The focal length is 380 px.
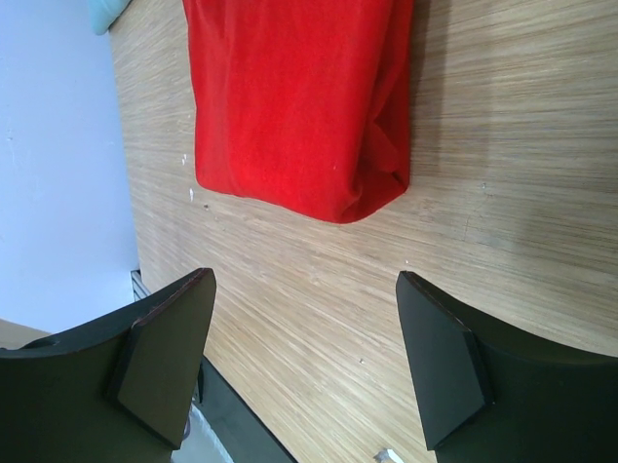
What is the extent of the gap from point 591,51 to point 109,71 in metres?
0.805

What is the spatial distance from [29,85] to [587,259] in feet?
2.739

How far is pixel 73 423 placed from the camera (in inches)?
2.53

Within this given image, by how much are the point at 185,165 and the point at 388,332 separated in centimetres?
33.2

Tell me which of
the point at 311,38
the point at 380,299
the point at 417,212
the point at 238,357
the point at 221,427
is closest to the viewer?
the point at 311,38

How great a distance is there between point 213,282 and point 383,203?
3.59 inches

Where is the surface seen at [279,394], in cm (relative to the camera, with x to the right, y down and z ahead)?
(-2.8, 15.0, 35.2)

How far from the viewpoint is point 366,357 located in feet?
0.794

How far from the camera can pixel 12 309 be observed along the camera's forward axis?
28.51 inches

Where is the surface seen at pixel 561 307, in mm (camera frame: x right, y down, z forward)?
(97, 29, 144)

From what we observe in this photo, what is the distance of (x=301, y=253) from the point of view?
283mm

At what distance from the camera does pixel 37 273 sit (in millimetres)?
734

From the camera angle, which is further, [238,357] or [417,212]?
[238,357]

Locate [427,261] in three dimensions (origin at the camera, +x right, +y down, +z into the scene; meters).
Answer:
(0.060, 0.015, 0.192)

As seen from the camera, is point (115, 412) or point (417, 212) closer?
point (115, 412)

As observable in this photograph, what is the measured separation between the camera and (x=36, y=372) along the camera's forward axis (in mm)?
53

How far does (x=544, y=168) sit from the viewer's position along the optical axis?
141mm

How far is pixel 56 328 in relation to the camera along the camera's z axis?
0.778 metres

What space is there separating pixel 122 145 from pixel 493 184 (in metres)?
0.772

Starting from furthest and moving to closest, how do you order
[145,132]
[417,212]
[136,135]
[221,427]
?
[136,135] > [145,132] > [221,427] > [417,212]

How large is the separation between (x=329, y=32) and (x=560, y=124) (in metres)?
0.096

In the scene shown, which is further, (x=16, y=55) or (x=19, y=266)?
(x=19, y=266)

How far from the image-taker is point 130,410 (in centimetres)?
8.0
